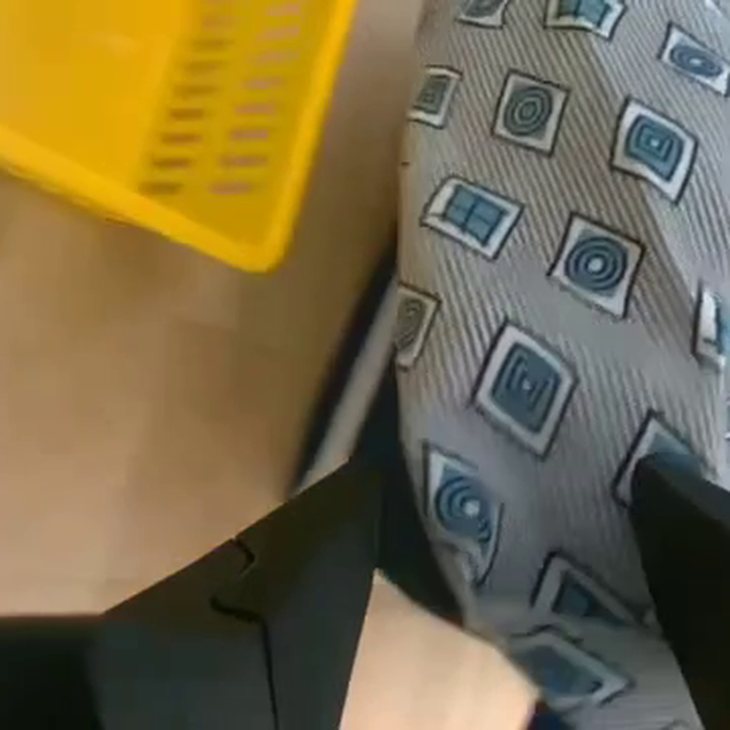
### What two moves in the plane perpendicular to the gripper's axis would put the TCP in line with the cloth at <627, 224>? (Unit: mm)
right: 19mm and up: 40mm

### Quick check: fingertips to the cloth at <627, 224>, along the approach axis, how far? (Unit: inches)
0.7in

